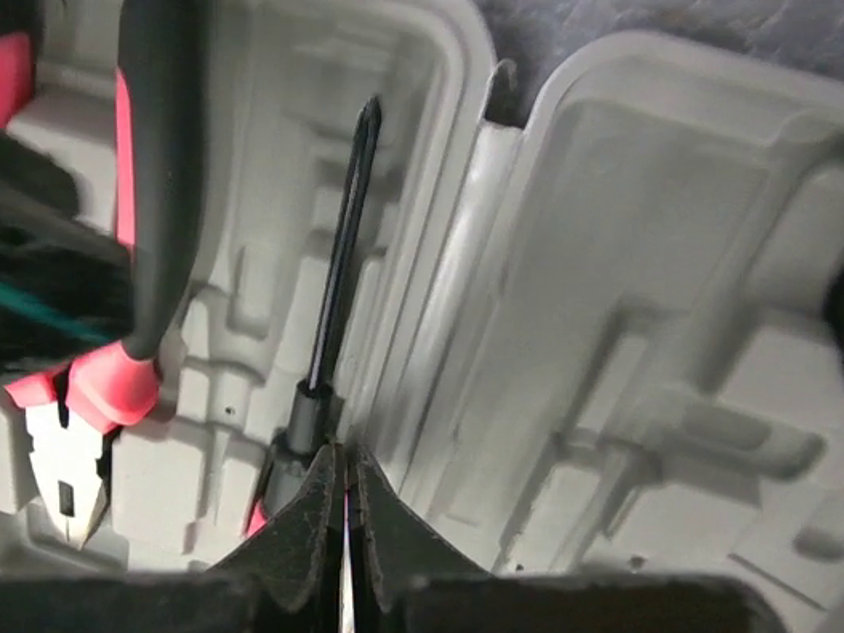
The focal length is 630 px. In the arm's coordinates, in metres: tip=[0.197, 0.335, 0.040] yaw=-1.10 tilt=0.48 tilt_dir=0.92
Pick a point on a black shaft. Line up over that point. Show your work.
Black shaft: pixel (369, 124)
Where the gripper would land: (354, 439)
Gap right in the picture ≈ 0.004 m
Gap up in the picture ≈ 0.073 m
Picture right, in the arm's axes = (cos(yaw), sin(yaw)) = (cos(-1.10), sin(-1.10)) = (0.454, -0.891)
Picture up, in the arm's axes = (-sin(yaw), cos(yaw)) = (0.891, 0.454)
Move = gap right × picture right + gap up × picture up = 0.004 × (0.454, -0.891) + 0.073 × (0.891, 0.454) = (0.067, 0.030) m
New position = tip + move = (0.197, 0.335) + (0.067, 0.030) = (0.264, 0.365) m
Length of the move = √(0.067² + 0.030²) = 0.073 m
Already lined up (within 0.02 m)? 0.073 ≥ 0.02, so no
